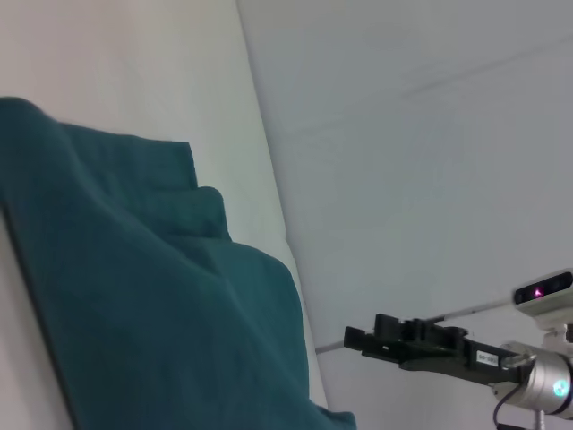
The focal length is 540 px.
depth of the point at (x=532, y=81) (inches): 33.4
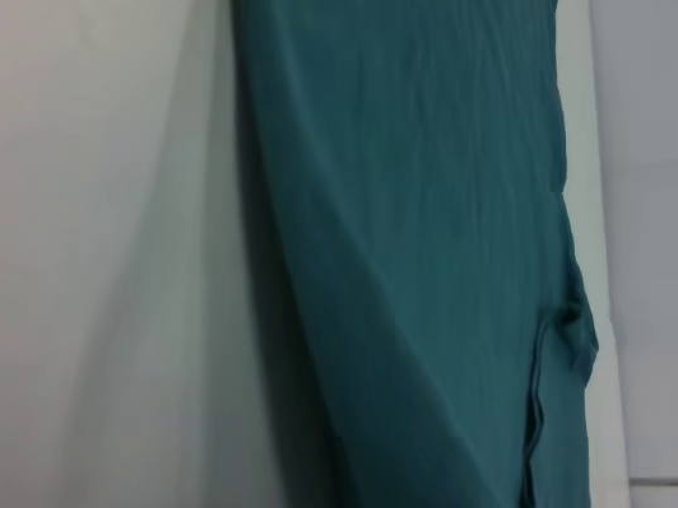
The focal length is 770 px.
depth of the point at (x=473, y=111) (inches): 17.9
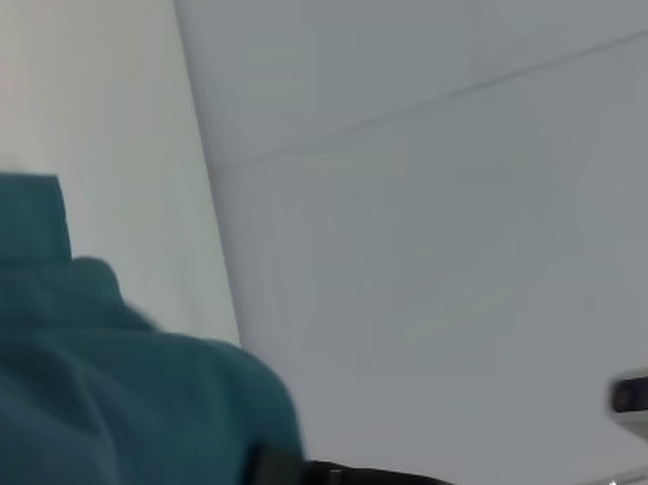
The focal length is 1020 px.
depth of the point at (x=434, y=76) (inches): 37.7
